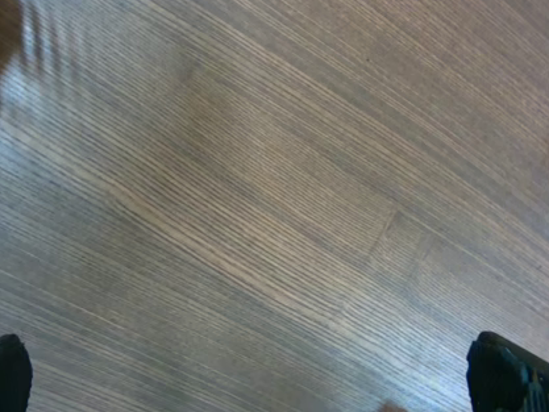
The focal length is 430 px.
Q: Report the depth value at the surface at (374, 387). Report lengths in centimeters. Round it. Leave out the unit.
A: 29
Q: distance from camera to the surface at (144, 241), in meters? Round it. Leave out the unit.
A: 0.25
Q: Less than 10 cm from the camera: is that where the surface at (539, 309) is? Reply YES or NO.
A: NO
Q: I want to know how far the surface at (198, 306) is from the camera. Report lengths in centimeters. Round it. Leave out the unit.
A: 26
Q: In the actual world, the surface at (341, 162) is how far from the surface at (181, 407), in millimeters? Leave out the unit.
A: 184
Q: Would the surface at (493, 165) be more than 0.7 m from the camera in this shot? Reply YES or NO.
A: NO
